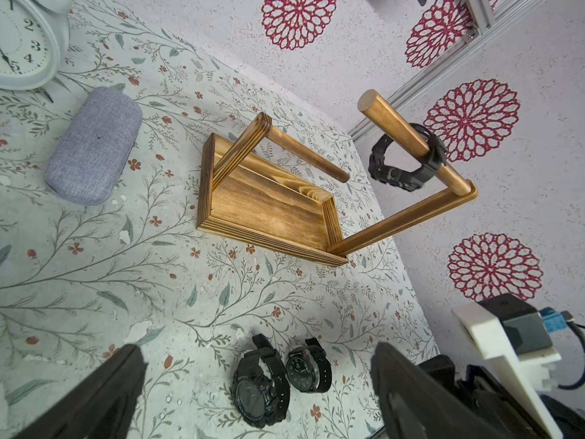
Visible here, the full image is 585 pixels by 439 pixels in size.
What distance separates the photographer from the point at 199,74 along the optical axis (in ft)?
1.506

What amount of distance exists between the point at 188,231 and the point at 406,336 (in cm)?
51.6

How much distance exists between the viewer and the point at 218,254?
32.7 centimetres

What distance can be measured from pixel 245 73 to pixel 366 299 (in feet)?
1.832

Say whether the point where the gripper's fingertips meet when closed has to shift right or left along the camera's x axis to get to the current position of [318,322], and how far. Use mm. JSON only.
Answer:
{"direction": "right", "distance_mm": 50}

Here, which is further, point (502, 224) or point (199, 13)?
point (502, 224)

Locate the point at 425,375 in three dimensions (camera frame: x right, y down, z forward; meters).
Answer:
(0.035, 0.039, 0.071)

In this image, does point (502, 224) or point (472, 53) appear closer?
point (502, 224)

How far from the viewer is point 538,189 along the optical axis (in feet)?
2.097

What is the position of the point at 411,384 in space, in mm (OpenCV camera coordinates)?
(31, 41, 69)

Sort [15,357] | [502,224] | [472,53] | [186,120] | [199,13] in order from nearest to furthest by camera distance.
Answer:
[15,357] → [186,120] → [199,13] → [502,224] → [472,53]

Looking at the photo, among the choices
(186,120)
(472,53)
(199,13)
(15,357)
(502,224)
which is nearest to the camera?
(15,357)

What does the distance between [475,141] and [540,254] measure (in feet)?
0.973

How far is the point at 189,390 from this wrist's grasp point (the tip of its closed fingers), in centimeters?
20.8

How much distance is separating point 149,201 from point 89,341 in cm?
15.3

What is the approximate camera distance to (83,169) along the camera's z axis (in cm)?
22.3

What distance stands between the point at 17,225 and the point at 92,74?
226 millimetres

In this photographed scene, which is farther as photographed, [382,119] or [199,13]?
[199,13]

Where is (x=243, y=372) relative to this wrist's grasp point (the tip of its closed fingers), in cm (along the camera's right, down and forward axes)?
(-4.4, 10.9, 17.4)

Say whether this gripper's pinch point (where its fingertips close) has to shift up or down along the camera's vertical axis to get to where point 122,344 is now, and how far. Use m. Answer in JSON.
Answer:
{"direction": "down", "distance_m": 0.062}

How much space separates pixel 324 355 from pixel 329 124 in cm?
64.2

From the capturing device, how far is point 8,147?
211 mm

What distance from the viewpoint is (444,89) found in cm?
78.7

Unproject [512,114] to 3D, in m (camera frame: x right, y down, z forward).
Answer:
(0.540, -0.245, 0.679)

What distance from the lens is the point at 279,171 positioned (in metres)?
0.467

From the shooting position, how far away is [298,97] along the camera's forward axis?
2.408 ft

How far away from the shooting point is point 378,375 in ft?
0.294
